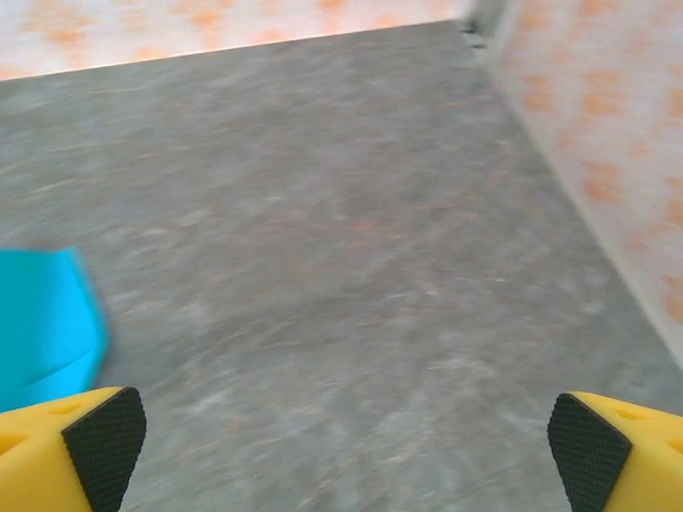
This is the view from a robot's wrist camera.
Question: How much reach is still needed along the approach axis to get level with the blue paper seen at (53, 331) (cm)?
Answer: Approx. 17.9 cm.

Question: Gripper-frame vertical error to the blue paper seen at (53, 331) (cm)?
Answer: Down: 11.2 cm.

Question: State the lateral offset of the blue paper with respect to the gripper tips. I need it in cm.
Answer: Left: 21.5 cm.

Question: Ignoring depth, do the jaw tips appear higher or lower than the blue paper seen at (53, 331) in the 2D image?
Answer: Lower.

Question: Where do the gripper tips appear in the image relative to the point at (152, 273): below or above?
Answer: Below.

